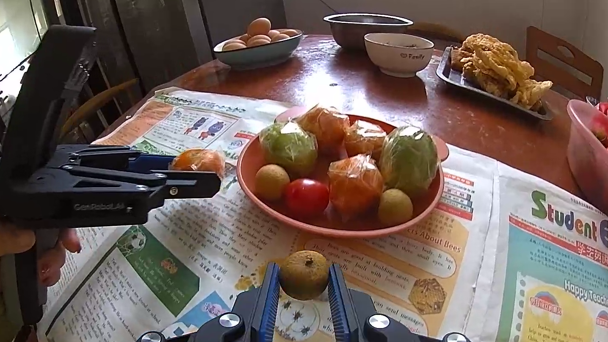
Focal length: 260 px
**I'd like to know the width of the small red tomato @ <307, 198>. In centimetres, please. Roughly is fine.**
3 centimeters

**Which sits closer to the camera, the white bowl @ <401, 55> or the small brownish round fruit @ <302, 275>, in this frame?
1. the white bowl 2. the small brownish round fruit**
2

